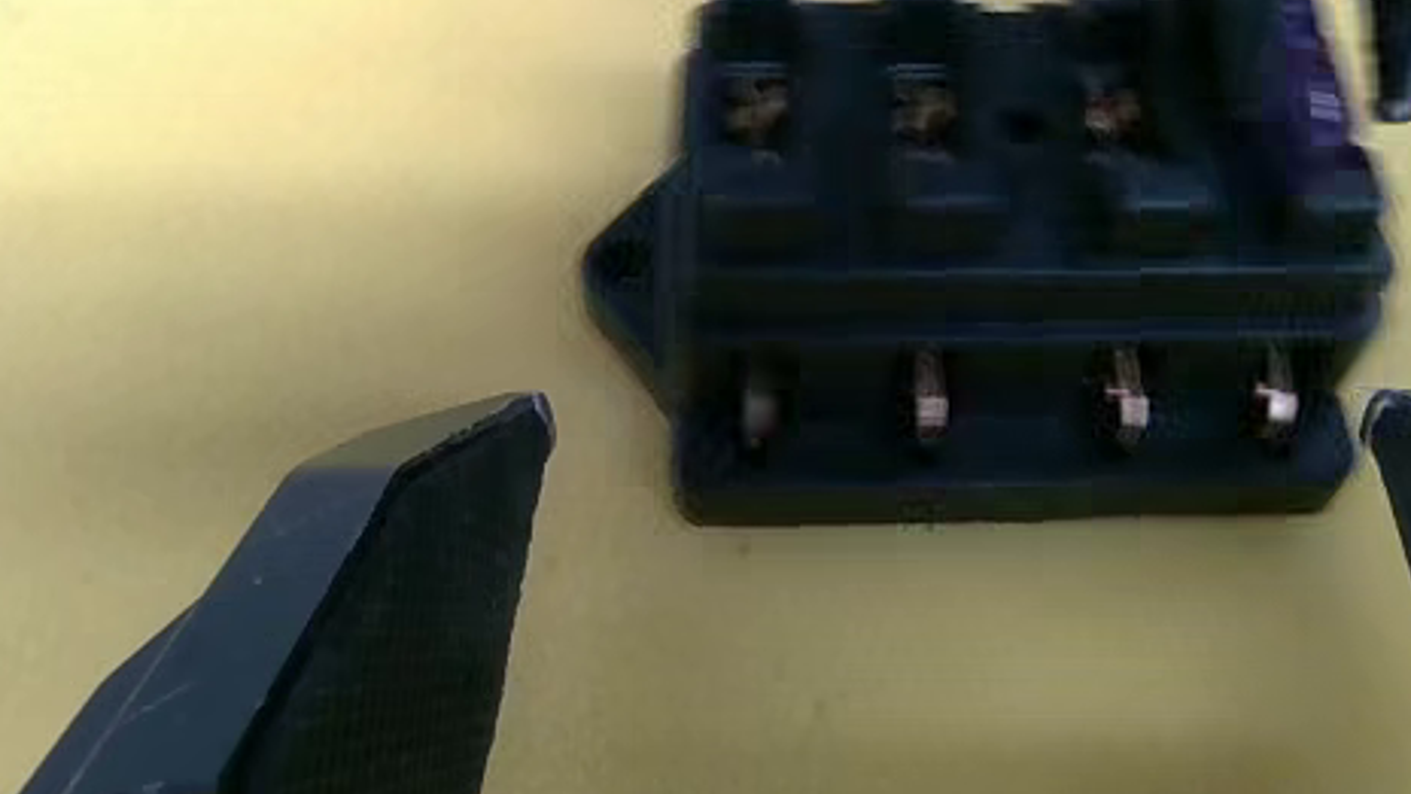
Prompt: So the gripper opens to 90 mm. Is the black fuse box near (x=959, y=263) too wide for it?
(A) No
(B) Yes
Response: A

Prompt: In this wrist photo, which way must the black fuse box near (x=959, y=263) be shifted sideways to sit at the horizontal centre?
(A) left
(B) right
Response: A

